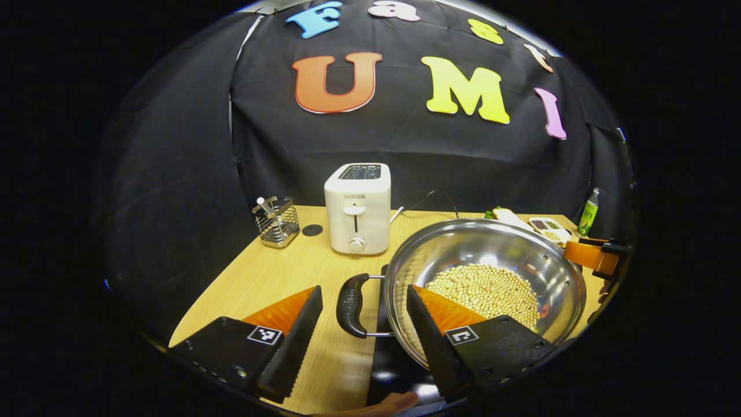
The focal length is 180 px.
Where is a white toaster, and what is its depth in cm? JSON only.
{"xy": [359, 184], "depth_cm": 29.7}
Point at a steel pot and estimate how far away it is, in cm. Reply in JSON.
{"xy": [456, 242], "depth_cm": 24.9}
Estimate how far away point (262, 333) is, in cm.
6.0
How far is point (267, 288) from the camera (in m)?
0.248
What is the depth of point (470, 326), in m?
0.067
